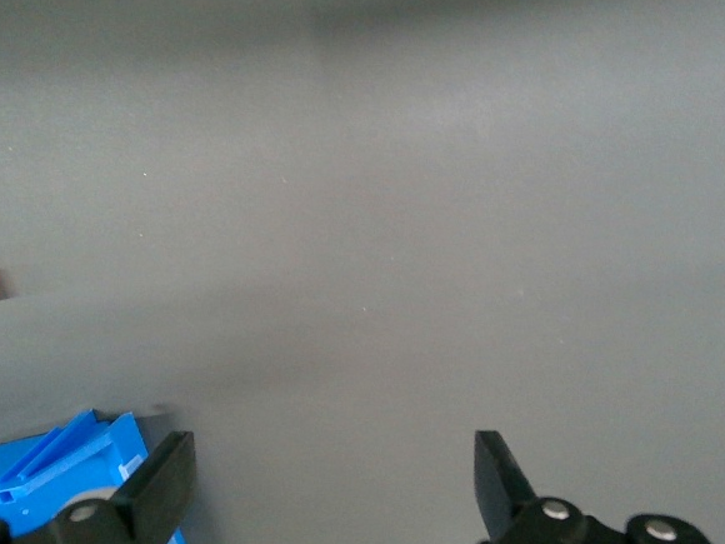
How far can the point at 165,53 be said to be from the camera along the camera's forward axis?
19.84 inches

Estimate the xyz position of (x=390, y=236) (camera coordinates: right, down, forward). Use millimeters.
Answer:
(32, -40, 559)

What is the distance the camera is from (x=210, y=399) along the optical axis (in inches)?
23.74

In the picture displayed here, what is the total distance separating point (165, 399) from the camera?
60.1cm

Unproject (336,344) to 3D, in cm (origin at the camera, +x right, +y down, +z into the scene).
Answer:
(-3.1, 8.9, 58.9)

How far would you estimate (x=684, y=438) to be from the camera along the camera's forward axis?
63.5cm

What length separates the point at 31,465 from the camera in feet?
1.58

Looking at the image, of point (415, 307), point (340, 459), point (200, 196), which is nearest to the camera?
point (200, 196)

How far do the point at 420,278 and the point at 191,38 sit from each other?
0.36 metres

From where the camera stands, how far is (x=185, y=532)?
2.129 ft

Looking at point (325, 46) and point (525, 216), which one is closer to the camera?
point (325, 46)

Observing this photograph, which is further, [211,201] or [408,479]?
[408,479]

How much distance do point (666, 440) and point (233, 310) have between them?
0.59 meters

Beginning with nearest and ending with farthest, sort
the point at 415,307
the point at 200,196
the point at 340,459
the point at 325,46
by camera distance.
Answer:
the point at 325,46 < the point at 200,196 < the point at 415,307 < the point at 340,459

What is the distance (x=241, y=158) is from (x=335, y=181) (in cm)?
10.6

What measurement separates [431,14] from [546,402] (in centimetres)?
47.7

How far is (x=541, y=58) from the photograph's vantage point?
1.696ft

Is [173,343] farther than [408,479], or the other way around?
[408,479]

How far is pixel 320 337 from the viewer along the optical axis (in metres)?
0.59

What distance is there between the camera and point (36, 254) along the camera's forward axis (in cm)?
55.6

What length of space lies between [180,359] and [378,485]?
0.31 meters

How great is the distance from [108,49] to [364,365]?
45.0 cm

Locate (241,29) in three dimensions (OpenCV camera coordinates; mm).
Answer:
(-125, -252, 501)
